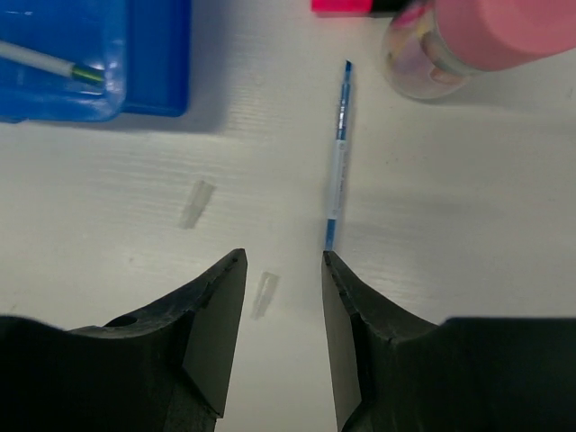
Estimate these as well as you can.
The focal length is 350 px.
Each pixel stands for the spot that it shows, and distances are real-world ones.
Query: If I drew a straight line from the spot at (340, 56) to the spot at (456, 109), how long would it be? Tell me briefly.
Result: Roughly 7.6 cm.
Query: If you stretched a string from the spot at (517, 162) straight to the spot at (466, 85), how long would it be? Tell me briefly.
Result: About 5.7 cm.
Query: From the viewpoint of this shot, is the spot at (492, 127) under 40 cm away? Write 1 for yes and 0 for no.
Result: 1
